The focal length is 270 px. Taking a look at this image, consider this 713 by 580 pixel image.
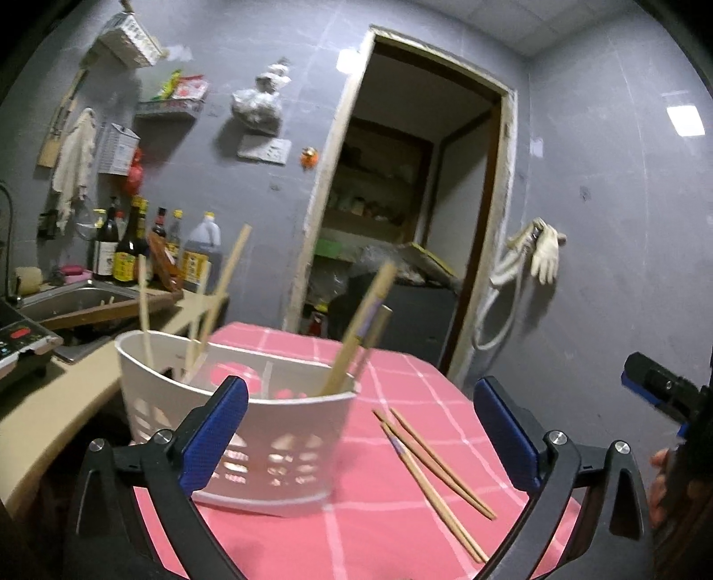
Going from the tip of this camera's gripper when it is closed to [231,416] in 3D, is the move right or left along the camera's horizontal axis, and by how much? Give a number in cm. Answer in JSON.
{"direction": "left", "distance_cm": 4.8}

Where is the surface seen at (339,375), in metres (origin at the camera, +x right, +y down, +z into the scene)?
(-0.014, 0.058, 0.206)

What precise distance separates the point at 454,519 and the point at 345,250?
6.782 feet

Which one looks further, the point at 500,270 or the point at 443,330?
the point at 443,330

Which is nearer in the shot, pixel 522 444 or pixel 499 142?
pixel 522 444

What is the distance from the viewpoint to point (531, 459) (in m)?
0.058

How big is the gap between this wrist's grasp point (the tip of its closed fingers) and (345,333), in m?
1.551

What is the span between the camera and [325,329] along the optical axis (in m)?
1.984

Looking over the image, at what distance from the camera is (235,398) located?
9.6 centimetres

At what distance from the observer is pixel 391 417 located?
0.372 metres

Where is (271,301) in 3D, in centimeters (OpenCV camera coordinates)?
(-29.1, 0.0, 89.0)

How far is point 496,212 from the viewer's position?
1.004 m

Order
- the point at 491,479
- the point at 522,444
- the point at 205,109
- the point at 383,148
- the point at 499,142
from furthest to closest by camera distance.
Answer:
the point at 383,148
the point at 499,142
the point at 205,109
the point at 491,479
the point at 522,444

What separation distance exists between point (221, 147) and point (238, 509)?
975 mm

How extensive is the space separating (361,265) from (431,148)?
1.399m

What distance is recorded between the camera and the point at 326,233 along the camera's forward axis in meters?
2.137

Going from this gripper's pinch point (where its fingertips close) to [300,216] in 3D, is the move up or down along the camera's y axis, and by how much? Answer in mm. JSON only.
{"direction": "up", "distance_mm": 313}

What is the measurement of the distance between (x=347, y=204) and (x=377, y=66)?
112.9 cm

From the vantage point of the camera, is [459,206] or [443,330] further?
[459,206]

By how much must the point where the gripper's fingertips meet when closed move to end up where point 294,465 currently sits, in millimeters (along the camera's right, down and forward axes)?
(-45, 83, 37)

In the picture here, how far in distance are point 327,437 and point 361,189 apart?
218.1cm

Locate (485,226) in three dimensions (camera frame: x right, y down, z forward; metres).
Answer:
(0.543, -0.315, 1.043)

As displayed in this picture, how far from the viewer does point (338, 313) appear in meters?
1.822

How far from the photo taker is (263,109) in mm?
669

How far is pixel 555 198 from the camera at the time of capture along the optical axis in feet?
2.614

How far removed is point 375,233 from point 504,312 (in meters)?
1.430

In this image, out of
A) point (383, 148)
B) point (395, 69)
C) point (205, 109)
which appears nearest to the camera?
point (205, 109)
